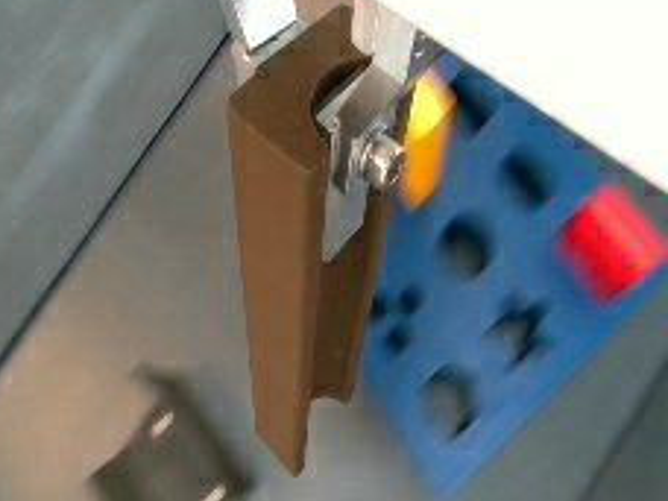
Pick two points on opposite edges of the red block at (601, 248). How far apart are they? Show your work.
Actual size ≈ 5.9 cm
Edge pixels: (575, 272), (641, 215)
Size in pixels = √((641 - 575)² + (272 - 215)²) = 87 px
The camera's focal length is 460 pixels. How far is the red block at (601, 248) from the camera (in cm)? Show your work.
Distance from the camera = focal length × actual size / size in pixels = 460 × 5.9 / 87 = 31.2 cm
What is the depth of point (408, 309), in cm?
39.2
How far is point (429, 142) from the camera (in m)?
0.317
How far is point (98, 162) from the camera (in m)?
0.506
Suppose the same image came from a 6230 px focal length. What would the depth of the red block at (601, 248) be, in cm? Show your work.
Distance from the camera = focal length × actual size / size in pixels = 6230 × 5.9 / 87 = 422.5 cm
